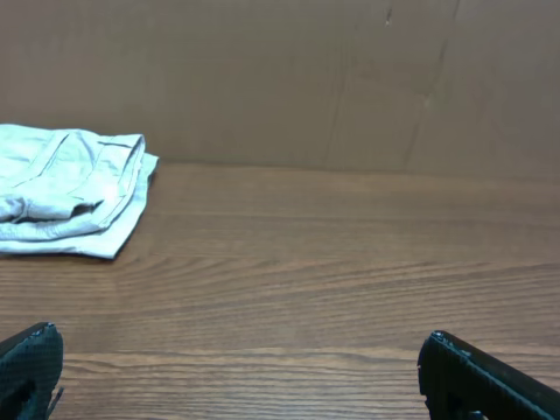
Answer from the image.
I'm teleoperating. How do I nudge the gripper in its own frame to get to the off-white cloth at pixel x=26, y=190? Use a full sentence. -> In the end effector's own frame, reaching the off-white cloth at pixel x=26, y=190 takes a move of 23.7 cm left, 8.8 cm down and 30.7 cm forward.
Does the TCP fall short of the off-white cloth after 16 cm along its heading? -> Yes.
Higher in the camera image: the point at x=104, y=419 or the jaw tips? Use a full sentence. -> The jaw tips are higher in the camera image.
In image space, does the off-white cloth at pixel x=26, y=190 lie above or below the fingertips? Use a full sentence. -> The off-white cloth at pixel x=26, y=190 appears above the fingertips in the shot.
